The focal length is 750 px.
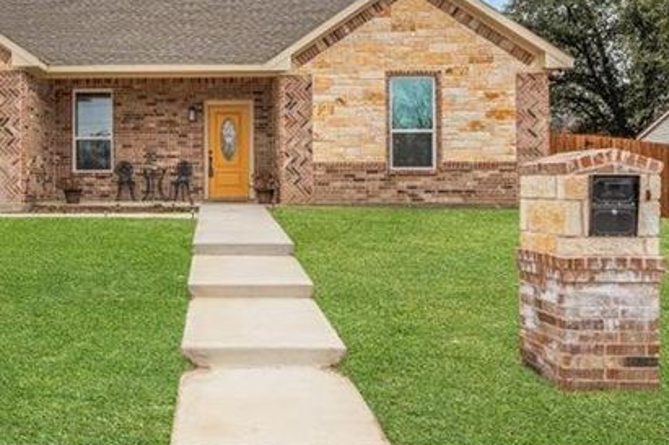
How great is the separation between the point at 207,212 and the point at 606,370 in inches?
350

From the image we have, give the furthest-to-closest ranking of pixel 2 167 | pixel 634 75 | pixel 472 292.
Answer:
1. pixel 634 75
2. pixel 2 167
3. pixel 472 292

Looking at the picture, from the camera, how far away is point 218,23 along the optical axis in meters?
16.7

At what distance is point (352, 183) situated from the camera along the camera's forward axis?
15280mm

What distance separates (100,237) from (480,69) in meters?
8.75

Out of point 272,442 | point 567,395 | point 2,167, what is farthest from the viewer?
point 2,167

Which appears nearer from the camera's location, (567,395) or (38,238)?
(567,395)

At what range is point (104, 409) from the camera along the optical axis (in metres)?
4.44

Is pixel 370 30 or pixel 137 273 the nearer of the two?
pixel 137 273

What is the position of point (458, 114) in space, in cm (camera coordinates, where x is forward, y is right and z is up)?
(1552, 236, 216)

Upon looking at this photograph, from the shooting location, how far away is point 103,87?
15.7 m

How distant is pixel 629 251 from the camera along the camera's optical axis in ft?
17.2

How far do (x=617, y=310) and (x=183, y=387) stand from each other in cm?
284

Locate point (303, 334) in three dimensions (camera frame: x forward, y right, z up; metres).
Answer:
(6.10, -0.27, -0.88)

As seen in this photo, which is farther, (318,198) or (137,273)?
(318,198)

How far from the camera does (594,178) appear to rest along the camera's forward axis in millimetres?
5187

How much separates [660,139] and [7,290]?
980 inches

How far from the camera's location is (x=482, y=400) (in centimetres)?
500

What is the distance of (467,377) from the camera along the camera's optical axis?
5.41 m

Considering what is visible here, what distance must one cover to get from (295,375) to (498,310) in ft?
8.36

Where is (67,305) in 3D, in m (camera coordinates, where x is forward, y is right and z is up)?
(6.62, -2.43, -0.77)

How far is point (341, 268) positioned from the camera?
28.9 ft

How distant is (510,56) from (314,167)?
14.5ft
